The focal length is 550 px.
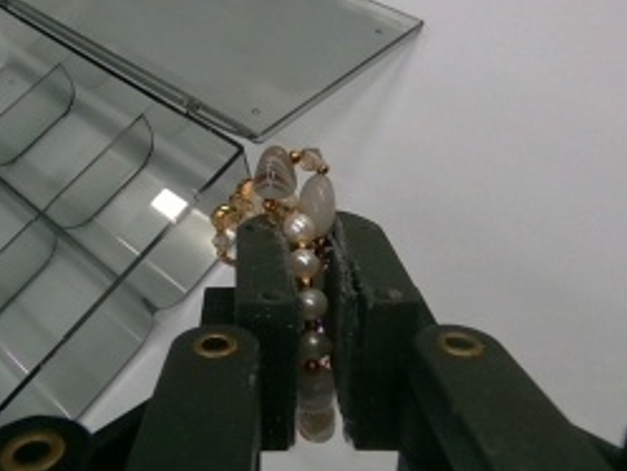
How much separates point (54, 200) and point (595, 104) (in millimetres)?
239

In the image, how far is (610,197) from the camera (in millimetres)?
219

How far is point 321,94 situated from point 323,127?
0.049 feet

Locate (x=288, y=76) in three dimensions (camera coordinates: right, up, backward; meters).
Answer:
(-0.013, 0.077, -0.264)

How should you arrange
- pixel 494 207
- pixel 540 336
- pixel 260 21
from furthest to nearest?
pixel 260 21
pixel 494 207
pixel 540 336

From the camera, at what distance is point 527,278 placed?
20.7 centimetres

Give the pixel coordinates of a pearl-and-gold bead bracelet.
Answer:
[300, 243]

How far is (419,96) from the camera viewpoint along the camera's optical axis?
0.252m

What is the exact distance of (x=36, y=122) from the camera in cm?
25.5

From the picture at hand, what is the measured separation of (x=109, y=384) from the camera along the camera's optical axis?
0.199m

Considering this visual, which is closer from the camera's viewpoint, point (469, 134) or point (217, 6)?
point (469, 134)

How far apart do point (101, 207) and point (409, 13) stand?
0.177 metres

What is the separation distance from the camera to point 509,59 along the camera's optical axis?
0.845 ft

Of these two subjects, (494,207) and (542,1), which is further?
(542,1)

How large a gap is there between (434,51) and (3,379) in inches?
9.25

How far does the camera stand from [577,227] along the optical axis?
214mm

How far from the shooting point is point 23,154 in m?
0.252

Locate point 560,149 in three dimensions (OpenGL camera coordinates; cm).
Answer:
(9.9, 3.5, -23.1)
